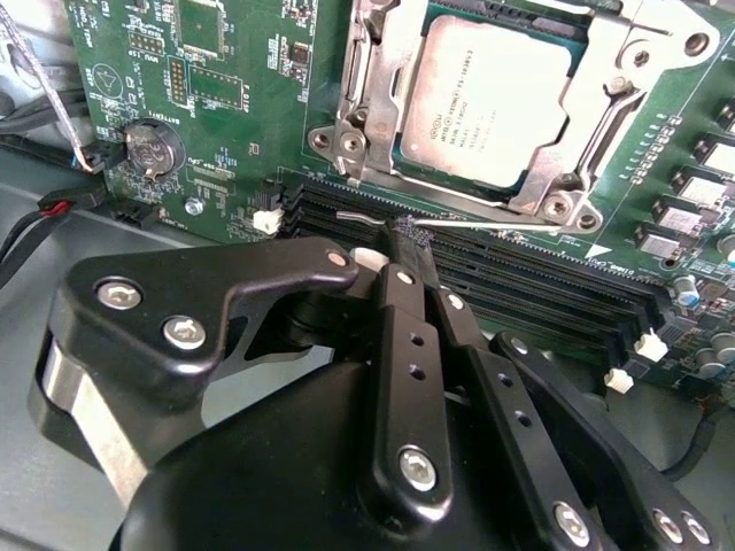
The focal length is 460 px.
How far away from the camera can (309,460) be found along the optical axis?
2.60 inches

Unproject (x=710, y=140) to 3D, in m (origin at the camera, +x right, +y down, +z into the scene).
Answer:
(0.095, -0.037, 0.124)

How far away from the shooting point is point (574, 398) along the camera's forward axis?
0.344 feet

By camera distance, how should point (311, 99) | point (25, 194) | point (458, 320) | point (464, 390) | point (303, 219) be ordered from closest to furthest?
point (464, 390), point (458, 320), point (311, 99), point (303, 219), point (25, 194)

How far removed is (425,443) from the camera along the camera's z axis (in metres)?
0.068

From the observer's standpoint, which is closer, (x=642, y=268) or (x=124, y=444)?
(x=124, y=444)

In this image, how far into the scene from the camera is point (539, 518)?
0.064 metres

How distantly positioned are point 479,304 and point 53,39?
20.3cm

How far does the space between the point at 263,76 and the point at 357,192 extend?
5.0 cm

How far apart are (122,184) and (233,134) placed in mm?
67

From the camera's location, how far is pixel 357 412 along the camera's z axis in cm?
7.9

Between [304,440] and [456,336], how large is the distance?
2.14 inches

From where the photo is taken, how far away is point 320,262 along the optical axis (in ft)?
0.363

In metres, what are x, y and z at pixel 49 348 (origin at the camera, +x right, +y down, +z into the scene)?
(-0.051, 0.012, 0.073)

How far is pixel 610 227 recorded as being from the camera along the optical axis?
15.1 centimetres

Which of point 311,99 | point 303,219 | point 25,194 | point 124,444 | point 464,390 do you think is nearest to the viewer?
point 124,444

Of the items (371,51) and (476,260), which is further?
(476,260)

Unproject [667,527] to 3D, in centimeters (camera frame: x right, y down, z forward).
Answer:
(5.2, 4.4, 7.7)

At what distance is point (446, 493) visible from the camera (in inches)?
2.45

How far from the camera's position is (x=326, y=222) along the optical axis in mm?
176

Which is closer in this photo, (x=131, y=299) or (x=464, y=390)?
(x=131, y=299)

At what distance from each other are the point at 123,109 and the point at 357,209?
9.9 centimetres

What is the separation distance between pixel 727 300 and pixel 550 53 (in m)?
0.109
